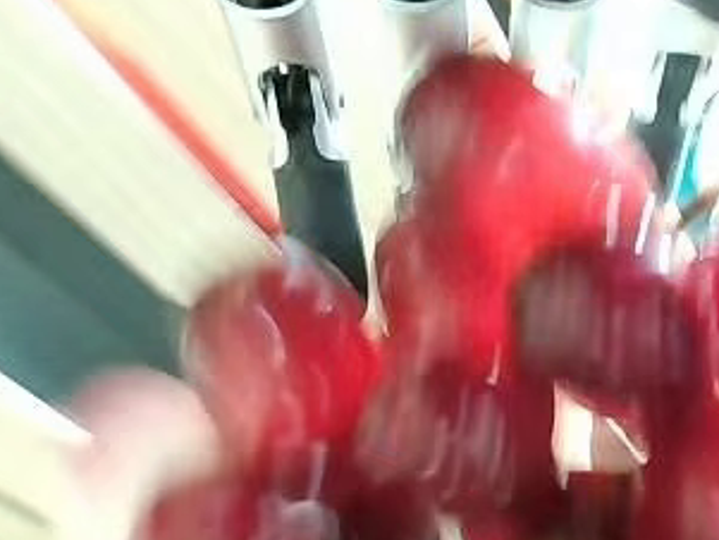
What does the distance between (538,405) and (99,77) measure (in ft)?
0.762

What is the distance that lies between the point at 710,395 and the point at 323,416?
52 millimetres

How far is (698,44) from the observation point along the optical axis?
11.9 cm

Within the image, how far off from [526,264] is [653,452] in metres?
0.032

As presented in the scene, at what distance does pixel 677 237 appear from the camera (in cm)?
10.0

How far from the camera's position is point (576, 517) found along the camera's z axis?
0.093m

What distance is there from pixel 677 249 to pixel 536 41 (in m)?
0.049

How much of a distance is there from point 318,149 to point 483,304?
36 mm

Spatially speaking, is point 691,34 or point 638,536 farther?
point 691,34

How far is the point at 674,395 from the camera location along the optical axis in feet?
0.291

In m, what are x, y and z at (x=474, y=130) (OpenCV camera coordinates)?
(0.018, -0.022, 0.116)

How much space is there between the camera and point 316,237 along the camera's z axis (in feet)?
0.395

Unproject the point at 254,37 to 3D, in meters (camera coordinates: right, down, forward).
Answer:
(-0.014, -0.033, 0.112)

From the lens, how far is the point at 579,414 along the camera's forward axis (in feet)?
0.319

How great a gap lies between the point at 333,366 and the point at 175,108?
200 mm

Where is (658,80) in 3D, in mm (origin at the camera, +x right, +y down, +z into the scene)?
(53, -34, 129)

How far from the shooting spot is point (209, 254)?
32.7 centimetres

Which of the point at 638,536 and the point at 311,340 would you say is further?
the point at 311,340

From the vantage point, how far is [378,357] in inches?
4.34

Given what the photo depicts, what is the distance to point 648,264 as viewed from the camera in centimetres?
9.4
